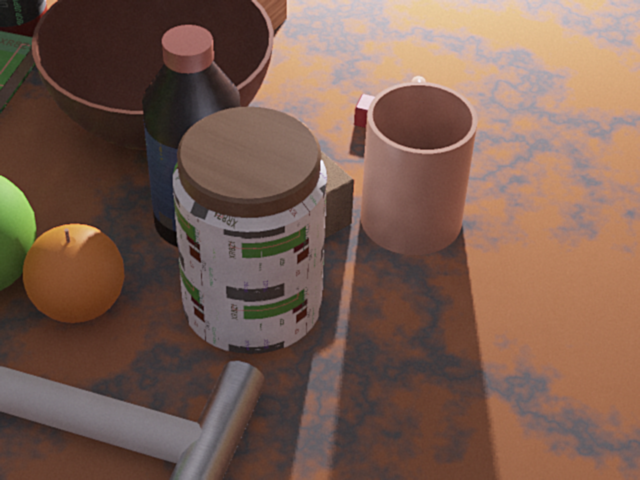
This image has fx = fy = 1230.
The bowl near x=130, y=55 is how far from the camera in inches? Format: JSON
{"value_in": 37.0}
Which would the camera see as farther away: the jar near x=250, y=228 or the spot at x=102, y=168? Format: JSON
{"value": "spot at x=102, y=168"}
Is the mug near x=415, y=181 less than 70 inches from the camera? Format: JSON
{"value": true}
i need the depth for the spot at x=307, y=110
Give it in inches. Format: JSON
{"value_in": 36.3}
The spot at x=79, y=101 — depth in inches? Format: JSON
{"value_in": 32.1}
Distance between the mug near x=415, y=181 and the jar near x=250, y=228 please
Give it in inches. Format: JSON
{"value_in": 5.6}
